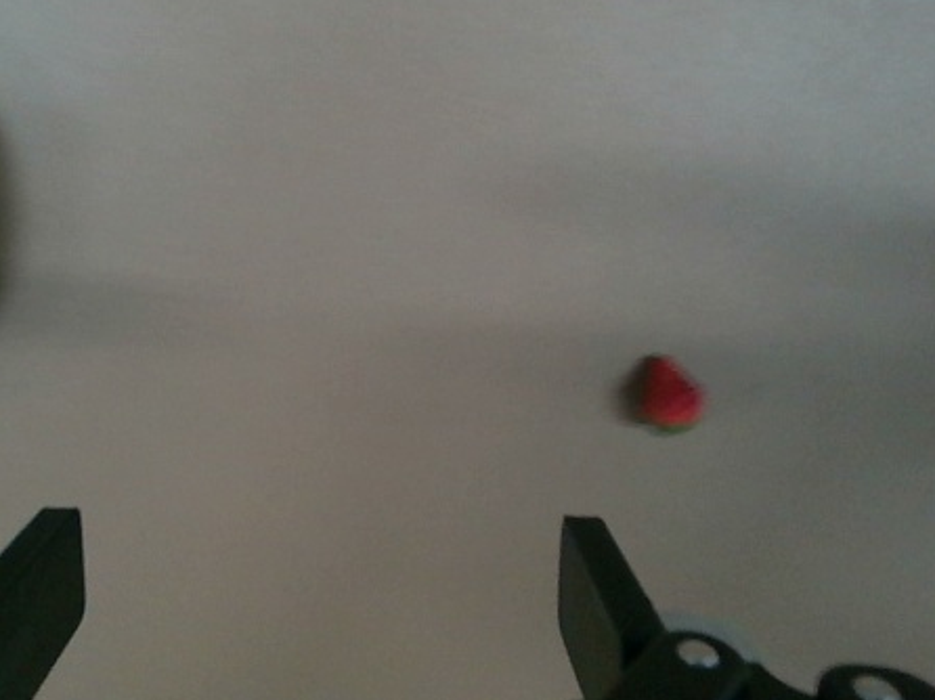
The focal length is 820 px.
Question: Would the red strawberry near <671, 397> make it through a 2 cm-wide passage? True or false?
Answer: false

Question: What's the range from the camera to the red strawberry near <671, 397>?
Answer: ~0.408 m

